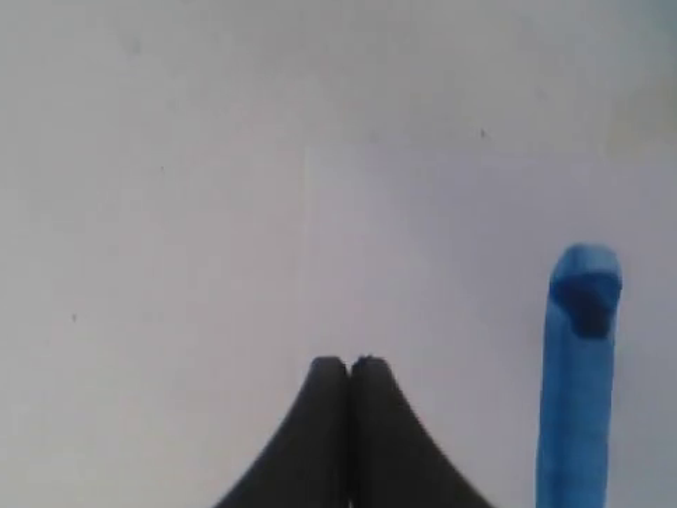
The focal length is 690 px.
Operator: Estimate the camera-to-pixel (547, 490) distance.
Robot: 22.2 cm.
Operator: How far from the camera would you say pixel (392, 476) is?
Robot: 8.1 cm.
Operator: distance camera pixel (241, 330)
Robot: 21.3 cm.
